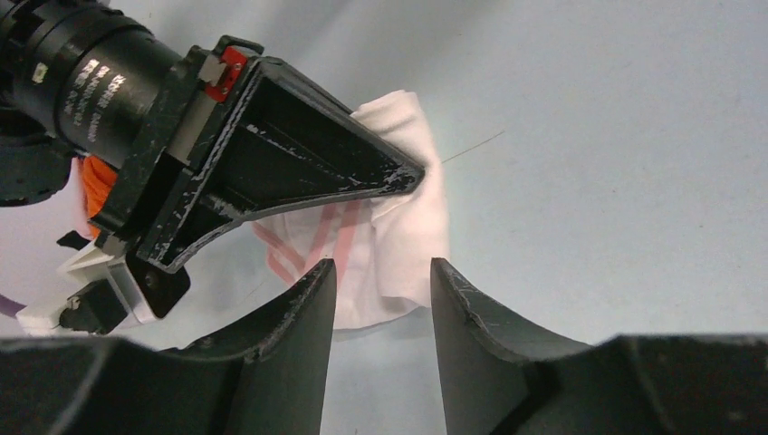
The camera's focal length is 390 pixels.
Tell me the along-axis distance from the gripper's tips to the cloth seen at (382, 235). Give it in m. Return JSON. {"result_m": 0.031}
